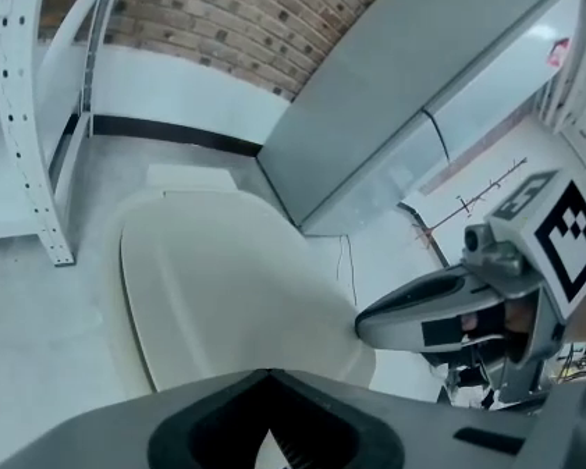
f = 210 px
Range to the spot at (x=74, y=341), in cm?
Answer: 26.3 centimeters.
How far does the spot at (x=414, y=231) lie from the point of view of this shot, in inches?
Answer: 97.3 inches.
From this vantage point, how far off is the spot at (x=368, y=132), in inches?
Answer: 28.5 inches.
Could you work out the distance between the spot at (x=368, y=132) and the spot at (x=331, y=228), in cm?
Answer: 47.6 centimeters.
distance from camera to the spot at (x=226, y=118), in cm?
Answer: 91.8 centimeters.
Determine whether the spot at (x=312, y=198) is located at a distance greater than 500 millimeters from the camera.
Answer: Yes.
